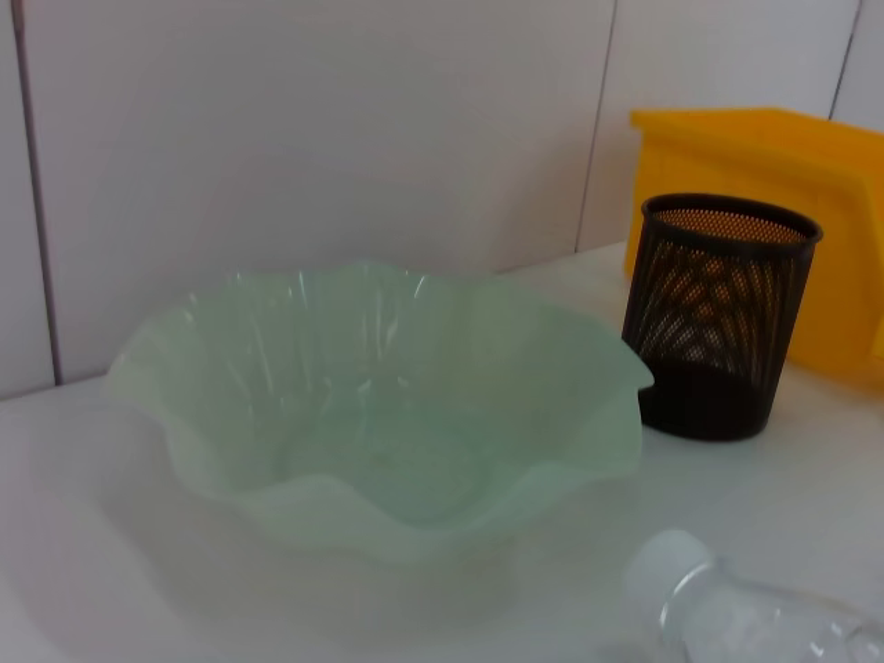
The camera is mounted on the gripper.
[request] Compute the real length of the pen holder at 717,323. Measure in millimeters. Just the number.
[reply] 126
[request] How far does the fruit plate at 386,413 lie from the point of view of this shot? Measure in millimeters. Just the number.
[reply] 410
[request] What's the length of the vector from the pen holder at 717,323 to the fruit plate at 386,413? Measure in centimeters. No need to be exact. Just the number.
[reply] 16
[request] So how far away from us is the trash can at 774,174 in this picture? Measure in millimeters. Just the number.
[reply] 480
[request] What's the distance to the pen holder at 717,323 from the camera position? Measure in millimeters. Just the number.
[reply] 388
